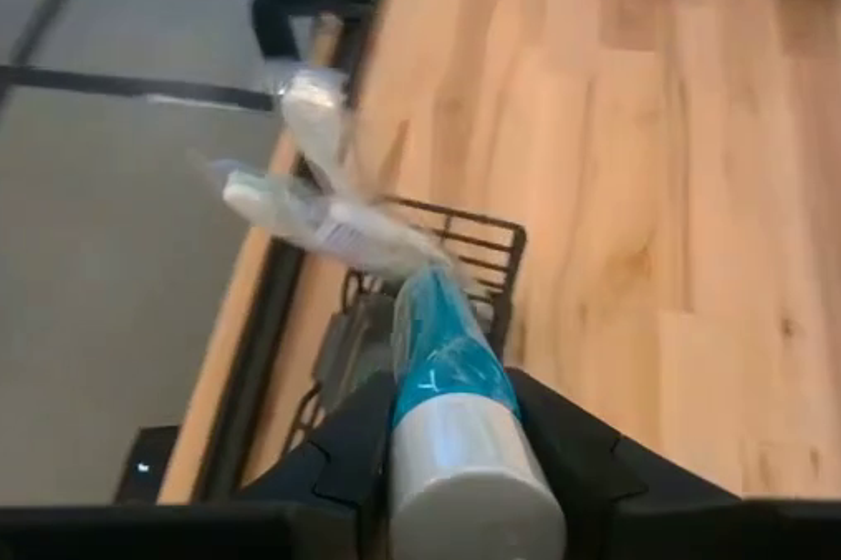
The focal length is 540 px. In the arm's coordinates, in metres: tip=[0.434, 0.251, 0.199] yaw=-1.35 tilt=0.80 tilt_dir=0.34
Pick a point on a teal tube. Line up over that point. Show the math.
Teal tube: pixel (447, 362)
Spot straight below the gripper: (450, 385)
Error right in the picture ≈ 0.000 m
Error up in the picture ≈ -0.002 m
Picture right, in the arm's axes = (cos(yaw), sin(yaw)) = (cos(-1.35), sin(-1.35)) = (0.219, -0.976)
Picture up, in the arm's axes = (-sin(yaw), cos(yaw)) = (0.976, 0.219)
Move = error right × picture right + error up × picture up = 0.000 × (0.219, -0.976) + (-0.002) × (0.976, 0.219) = (-0.002, 0.000) m
Target = tip + move = (0.434, 0.251) + (-0.002, 0.000) = (0.432, 0.251) m
Length of the move = √((-0.002)² + 0.000²) = 0.002 m
Lined up already (within 0.02 m)? 0.002 < 0.02, so yes
